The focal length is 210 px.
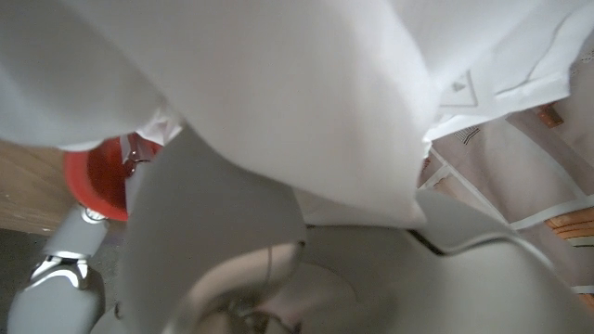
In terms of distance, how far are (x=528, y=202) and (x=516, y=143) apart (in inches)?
5.38

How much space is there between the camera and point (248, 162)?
0.06 meters

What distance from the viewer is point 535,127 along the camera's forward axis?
0.41 m

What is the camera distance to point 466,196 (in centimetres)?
59.9

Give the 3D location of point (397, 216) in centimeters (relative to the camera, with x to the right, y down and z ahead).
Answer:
(3.3, 1.3, 6.6)

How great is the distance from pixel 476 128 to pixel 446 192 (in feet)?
0.72

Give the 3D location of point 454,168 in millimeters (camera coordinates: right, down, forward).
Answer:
(467, -11, 597)

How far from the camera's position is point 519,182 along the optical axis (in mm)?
474

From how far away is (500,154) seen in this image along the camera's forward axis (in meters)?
0.48

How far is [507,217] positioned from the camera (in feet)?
1.73

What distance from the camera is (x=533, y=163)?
17.25 inches

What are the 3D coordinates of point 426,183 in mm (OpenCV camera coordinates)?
(456, 34, 704)

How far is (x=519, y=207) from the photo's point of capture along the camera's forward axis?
495 mm

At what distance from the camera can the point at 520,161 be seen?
1.497 feet
